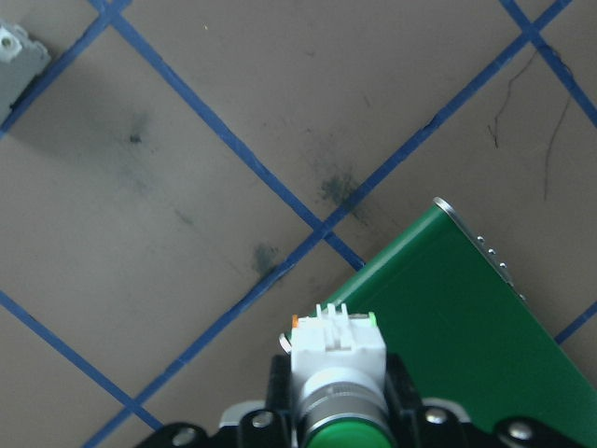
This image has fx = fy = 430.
Q: Is the belt seen at (456, 307) more distant from the camera than 200 millimetres? Return a boolean.
A: true
Q: For this image, determine the depth of the button seen at (338, 374). No need to be exact.
A: 132 millimetres
Q: Find the real distance, not the image one, between the button seen at (338, 374) and the belt seen at (456, 307). No need to be exact.
A: 224 millimetres
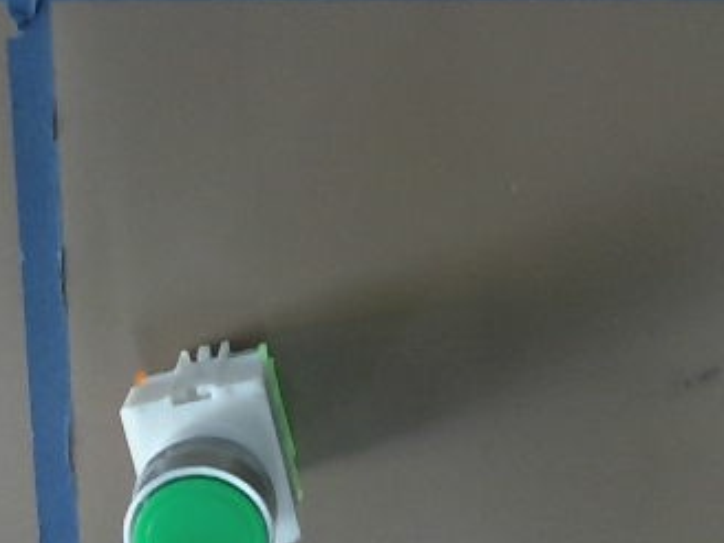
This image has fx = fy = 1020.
Q: Is the button seen at (204, 493) more distant from the camera than 300 millimetres? Return a boolean.
A: false
Q: For this image, determine the depth of the surface at (586, 354). No need to be exact.
A: 238 millimetres
Q: Find the real distance, not the image one, between the button seen at (204, 493) and the surface at (137, 45). No need to be exact.
A: 98 millimetres
